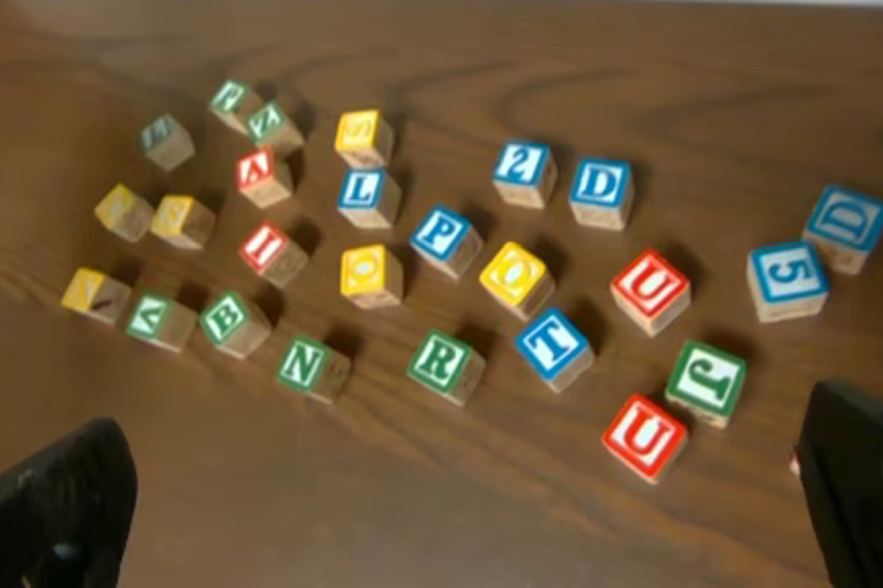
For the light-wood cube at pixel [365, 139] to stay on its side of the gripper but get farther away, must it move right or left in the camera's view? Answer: Left
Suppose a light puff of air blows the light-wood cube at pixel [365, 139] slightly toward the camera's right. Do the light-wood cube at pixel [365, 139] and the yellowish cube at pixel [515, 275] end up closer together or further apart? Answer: Closer together
